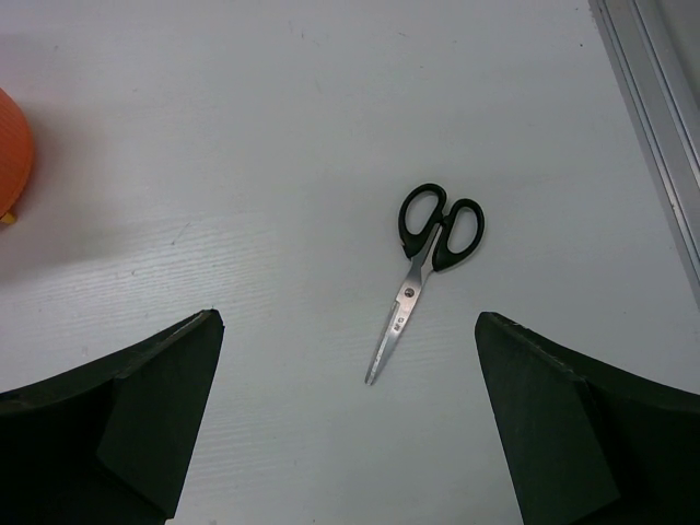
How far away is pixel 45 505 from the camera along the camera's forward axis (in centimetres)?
6.7

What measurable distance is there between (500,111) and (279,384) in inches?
11.11

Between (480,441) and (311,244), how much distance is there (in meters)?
0.18

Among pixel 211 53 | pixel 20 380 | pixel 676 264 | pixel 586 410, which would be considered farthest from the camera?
pixel 211 53

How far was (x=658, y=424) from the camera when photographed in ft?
0.20

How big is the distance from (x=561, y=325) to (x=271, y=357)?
21.2cm

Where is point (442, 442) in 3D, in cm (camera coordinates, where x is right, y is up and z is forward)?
(6.6, -12.4, 29.3)

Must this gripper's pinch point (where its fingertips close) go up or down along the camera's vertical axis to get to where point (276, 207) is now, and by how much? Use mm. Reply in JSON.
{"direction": "up", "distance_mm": 62}

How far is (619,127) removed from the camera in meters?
0.35

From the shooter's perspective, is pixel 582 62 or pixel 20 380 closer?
pixel 20 380

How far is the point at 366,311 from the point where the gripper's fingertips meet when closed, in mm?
167

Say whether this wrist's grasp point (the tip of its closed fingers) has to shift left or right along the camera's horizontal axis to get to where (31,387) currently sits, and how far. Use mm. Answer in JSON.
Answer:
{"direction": "left", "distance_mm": 62}

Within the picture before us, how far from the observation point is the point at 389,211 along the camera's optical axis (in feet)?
1.10

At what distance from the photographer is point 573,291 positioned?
0.32 metres

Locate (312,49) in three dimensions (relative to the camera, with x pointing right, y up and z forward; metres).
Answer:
(-0.029, 0.183, 0.372)

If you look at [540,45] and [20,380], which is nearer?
[20,380]

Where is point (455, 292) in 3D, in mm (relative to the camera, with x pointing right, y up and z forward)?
(81, -24, 320)

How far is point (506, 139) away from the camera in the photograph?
1.160 feet

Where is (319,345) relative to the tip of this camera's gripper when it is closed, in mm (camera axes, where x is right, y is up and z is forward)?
(-19, -39, 159)

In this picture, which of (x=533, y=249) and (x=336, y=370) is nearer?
(x=336, y=370)

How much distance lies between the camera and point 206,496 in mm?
281

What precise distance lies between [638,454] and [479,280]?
0.26 metres

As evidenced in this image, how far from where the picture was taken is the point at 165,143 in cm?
34.6

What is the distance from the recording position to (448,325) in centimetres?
31.3

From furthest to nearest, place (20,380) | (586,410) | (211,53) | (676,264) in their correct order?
(211,53)
(676,264)
(20,380)
(586,410)

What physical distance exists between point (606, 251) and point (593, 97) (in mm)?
135

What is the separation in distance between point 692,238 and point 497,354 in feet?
1.09
